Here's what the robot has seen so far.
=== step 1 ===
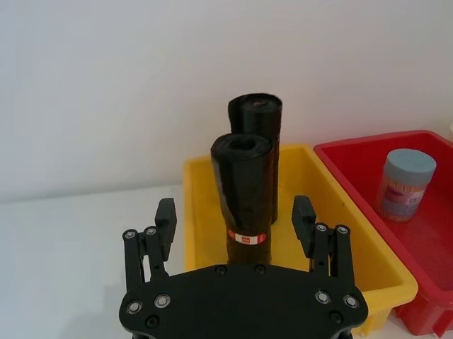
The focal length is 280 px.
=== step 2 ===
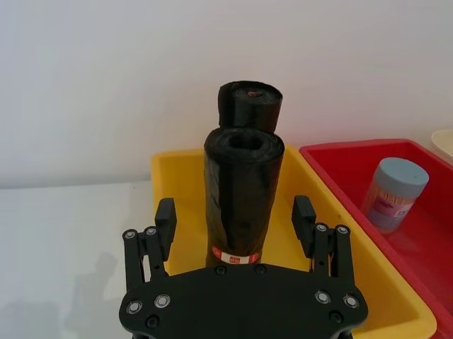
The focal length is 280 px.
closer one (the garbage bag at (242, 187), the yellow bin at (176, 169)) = the garbage bag
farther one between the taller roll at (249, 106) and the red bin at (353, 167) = the red bin
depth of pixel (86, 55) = 12.9 inches
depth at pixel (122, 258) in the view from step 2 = 12.4 inches
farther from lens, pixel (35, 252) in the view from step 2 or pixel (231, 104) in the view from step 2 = pixel (35, 252) in the view from step 2
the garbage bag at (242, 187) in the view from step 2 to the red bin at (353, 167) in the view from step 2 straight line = 12.5 inches
